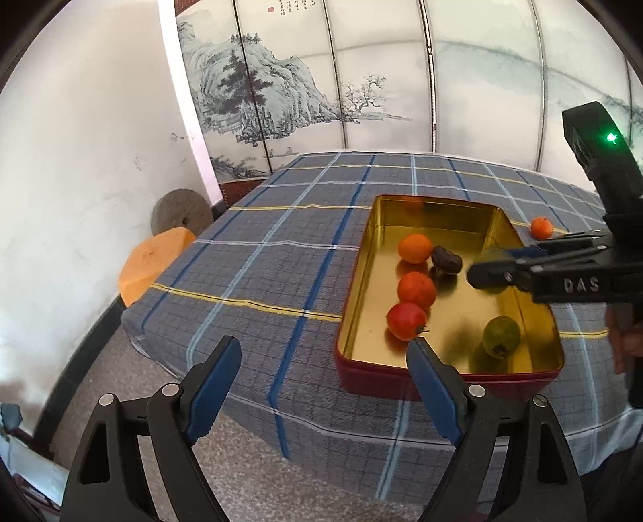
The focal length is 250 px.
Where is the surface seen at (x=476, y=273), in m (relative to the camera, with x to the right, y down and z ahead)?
(0.112, 0.001, 0.155)

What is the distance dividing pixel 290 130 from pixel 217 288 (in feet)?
4.039

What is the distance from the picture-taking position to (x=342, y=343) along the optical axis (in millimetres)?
166

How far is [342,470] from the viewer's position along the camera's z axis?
0.158m

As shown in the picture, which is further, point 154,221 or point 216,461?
point 154,221

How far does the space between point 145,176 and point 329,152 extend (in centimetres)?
122.1

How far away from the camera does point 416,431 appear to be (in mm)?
142

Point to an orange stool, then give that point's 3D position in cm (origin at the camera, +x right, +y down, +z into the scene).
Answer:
(155, 263), at (-53.4, -2.6, 66.3)

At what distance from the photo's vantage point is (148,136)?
107.8 centimetres

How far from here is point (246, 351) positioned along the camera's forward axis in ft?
0.704

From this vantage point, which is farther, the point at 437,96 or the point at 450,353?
the point at 437,96

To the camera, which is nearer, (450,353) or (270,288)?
(450,353)

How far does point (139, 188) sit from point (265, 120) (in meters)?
0.859

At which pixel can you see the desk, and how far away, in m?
(281, 249), 0.326 m

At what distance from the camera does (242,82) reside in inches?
41.49

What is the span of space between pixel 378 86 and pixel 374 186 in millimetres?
782

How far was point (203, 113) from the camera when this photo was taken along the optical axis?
49.17 inches

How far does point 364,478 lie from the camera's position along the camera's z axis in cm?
14.9

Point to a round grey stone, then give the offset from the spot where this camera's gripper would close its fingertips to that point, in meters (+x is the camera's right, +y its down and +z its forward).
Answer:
(181, 213), offset (-0.905, -0.411, 1.248)

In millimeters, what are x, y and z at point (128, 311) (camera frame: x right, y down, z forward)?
(-288, 60, 282)

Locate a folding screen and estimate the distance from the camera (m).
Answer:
[362,80], 0.871 m
